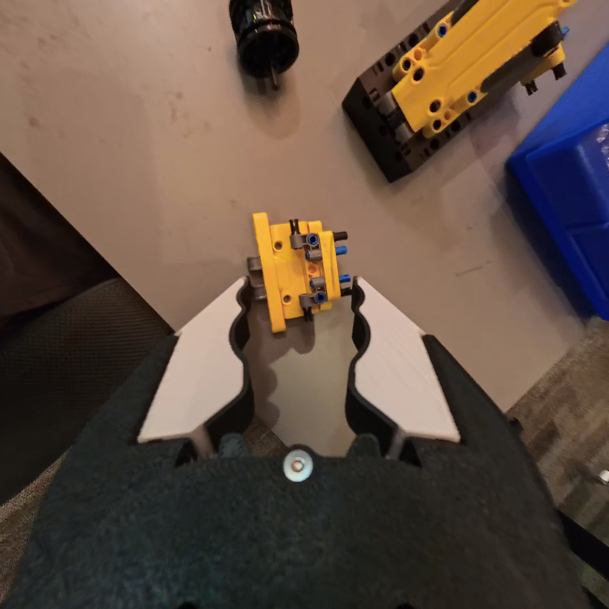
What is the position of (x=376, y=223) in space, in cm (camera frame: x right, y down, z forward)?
(4.8, -5.4, 17.1)

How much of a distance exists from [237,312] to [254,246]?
0.06 meters

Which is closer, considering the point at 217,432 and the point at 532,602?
the point at 532,602

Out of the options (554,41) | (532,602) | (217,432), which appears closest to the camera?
(532,602)

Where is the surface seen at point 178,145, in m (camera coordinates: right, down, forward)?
(-0.067, -0.084, 0.135)

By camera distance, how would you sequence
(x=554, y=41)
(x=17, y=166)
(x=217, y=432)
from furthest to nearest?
(x=17, y=166)
(x=554, y=41)
(x=217, y=432)

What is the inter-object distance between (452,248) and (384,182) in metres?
0.07

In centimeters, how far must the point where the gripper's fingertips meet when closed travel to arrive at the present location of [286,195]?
5.2

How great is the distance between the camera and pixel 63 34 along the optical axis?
4.62 inches

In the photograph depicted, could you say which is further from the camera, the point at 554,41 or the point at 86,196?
the point at 86,196

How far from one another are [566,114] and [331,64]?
15.6 centimetres

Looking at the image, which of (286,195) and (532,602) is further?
(286,195)

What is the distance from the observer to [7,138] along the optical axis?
118 mm

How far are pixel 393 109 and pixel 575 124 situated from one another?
11.2 centimetres

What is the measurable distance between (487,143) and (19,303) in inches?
14.42

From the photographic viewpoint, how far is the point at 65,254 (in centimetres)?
19.2

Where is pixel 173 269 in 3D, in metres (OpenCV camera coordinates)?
(-0.074, -0.020, 0.143)

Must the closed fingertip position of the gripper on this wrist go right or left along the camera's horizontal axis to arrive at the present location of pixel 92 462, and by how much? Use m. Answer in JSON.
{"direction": "left", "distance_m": 0.047}

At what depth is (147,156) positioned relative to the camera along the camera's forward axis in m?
0.13

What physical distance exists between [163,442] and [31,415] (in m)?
0.23

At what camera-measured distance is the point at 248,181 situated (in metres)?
0.15

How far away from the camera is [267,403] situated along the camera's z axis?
0.17m

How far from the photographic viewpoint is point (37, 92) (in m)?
0.12

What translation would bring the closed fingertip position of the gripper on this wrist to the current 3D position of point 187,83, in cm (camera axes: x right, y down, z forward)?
(-6.1, -10.0, -2.0)

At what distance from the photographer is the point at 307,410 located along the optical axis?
17.7cm

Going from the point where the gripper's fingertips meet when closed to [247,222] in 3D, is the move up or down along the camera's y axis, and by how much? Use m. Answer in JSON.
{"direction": "up", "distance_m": 0.034}

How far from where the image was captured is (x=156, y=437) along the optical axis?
61mm
